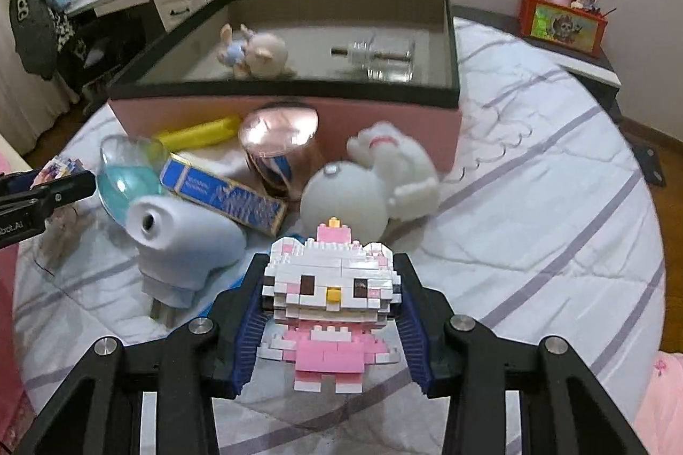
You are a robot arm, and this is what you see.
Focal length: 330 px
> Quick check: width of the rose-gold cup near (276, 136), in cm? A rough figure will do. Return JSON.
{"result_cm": 4}
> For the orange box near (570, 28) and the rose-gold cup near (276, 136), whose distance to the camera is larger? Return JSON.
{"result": "orange box"}
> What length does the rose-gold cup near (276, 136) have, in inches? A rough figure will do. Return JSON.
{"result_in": 2}
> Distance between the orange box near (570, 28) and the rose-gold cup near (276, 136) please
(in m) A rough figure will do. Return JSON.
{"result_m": 1.20}
